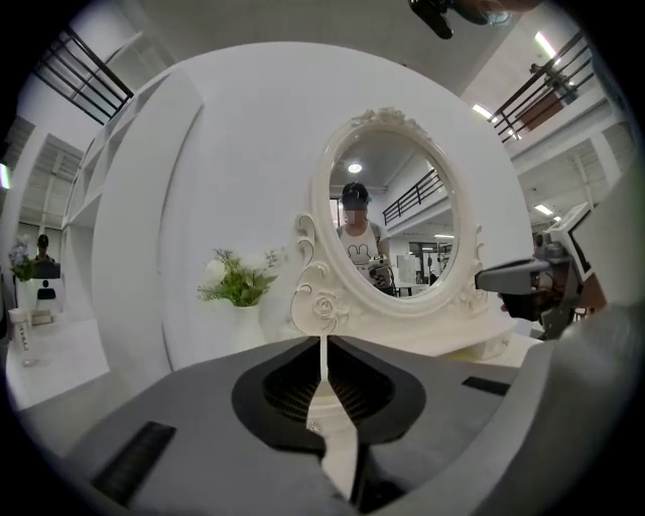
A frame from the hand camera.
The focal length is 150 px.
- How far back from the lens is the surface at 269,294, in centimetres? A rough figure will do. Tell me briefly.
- I'd say 40 cm.
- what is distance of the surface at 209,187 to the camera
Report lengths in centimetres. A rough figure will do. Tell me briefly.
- Somewhere near 42 cm.
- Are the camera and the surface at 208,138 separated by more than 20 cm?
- Yes.
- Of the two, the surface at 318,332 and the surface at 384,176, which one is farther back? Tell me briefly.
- Farther: the surface at 384,176
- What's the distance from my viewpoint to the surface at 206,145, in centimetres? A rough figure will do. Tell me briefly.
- Roughly 44 cm from the viewpoint.
